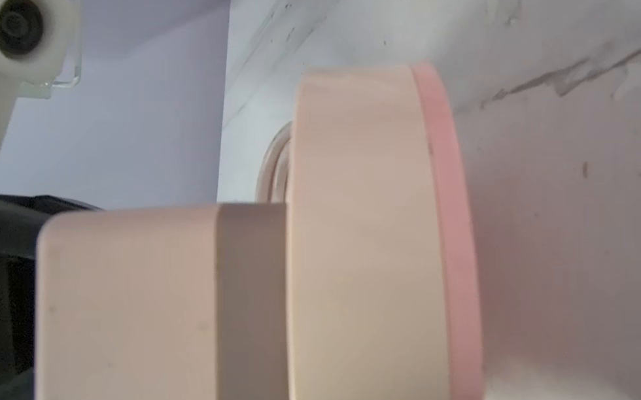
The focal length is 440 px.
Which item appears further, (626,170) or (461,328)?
(626,170)

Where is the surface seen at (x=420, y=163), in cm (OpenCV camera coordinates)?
(1.7, -0.6, 7.2)

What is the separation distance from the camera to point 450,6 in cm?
15.6

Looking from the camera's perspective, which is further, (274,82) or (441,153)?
(274,82)

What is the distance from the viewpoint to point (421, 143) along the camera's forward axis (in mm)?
74

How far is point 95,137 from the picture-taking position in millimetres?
491

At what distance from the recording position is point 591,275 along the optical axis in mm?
105

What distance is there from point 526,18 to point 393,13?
73 millimetres

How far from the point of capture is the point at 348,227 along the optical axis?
69 millimetres

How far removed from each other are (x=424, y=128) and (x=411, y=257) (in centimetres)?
2.3

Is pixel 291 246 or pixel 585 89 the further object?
pixel 585 89

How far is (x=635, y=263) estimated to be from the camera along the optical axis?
95mm

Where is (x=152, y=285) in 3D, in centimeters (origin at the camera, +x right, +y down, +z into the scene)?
(-3.1, 1.5, 8.8)

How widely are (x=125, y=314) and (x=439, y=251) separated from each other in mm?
60

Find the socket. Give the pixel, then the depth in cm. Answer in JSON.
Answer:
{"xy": [364, 305], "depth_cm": 6.5}

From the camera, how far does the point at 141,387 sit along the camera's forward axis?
86 mm

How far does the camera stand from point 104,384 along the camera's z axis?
0.09m

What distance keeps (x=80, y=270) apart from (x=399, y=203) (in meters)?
0.06
